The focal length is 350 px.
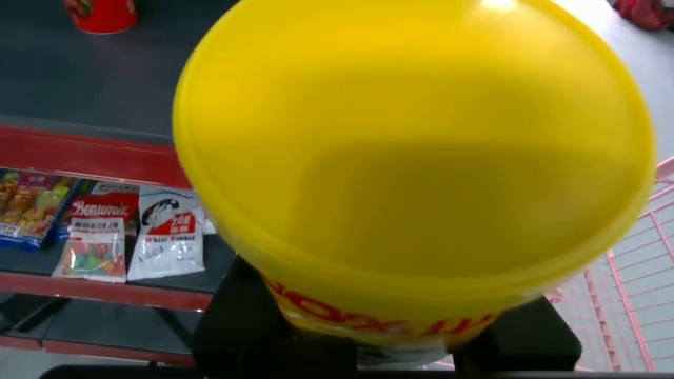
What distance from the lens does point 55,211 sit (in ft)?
2.186

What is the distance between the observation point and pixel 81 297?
2.157 feet

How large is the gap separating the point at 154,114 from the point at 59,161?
9.0 cm

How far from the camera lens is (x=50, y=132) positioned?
0.963 feet

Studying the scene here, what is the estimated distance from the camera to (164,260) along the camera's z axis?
0.642 meters

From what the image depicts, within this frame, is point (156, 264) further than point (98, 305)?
No

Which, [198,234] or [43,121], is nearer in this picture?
[43,121]

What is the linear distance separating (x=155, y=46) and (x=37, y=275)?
0.528 metres

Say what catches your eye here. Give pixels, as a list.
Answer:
- chip can [410, 158]

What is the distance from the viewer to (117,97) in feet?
1.061

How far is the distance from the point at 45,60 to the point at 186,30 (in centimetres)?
14.4

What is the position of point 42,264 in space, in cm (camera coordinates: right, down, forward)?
(-54.0, 13.7, 63.4)

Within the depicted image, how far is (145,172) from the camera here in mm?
303

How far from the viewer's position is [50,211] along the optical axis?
665mm

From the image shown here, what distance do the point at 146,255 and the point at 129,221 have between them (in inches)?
3.06

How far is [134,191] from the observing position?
2.285 ft

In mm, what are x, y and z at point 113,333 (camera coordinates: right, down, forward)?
(-613, 396, 949)

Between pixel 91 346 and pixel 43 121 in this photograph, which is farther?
pixel 91 346
